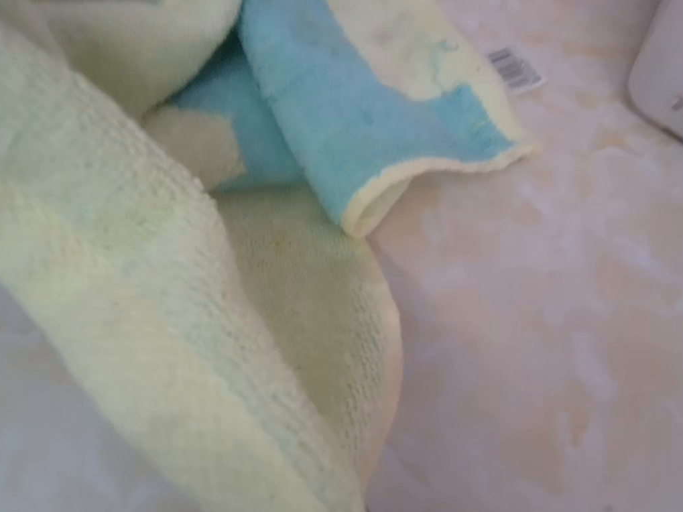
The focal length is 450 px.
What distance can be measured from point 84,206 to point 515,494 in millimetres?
158

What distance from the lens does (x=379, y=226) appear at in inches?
7.33

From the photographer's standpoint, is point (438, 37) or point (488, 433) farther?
point (438, 37)

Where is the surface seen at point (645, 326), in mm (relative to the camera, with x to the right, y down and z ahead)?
(126, 27, 193)

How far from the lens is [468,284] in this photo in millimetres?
185

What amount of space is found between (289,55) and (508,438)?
15.6 cm

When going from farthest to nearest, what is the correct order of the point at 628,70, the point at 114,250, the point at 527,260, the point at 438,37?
the point at 628,70 → the point at 438,37 → the point at 527,260 → the point at 114,250

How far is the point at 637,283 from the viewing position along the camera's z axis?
0.200 metres

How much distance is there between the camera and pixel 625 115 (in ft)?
0.769

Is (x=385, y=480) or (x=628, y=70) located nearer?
(x=385, y=480)

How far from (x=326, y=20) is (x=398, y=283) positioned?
11.9 cm

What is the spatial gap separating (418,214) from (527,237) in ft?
0.161

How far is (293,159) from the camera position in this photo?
0.572ft

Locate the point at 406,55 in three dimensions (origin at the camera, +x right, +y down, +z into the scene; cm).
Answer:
(3.1, -9.2, 22.2)

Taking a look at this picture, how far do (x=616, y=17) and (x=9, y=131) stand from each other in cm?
30.2

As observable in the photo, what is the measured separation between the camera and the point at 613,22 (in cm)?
25.9

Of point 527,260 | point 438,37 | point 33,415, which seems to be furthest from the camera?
point 438,37

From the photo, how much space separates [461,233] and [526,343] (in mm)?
48

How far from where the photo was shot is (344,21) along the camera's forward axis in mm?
220

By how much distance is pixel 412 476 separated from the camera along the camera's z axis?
15.5 centimetres

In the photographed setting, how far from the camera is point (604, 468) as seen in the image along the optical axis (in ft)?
0.553

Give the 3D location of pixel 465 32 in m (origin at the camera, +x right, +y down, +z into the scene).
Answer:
(0.064, -0.109, 0.236)
